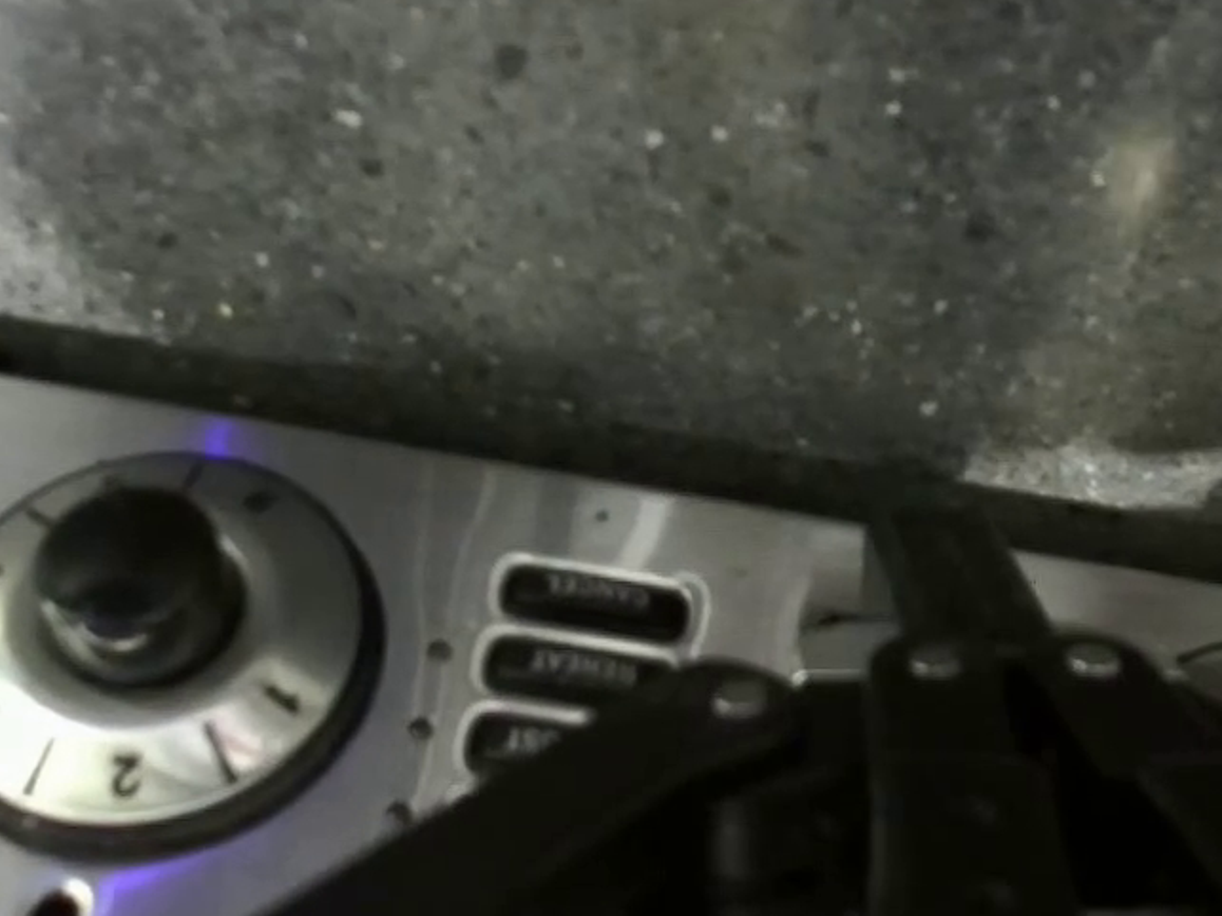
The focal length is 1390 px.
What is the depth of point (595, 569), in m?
0.182
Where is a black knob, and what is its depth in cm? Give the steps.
Pixel: (133, 574)
Opposite edges: (90, 500), (178, 677)
Size in the image = √((178 - 90)² + (677 - 500)²) = 198 px
Actual size ≈ 2.1 cm
Depth = focal length × actual size / size in the image = 1390 × 2.1 / 198 = 14.7 cm
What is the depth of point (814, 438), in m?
0.198
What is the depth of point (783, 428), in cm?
19.7
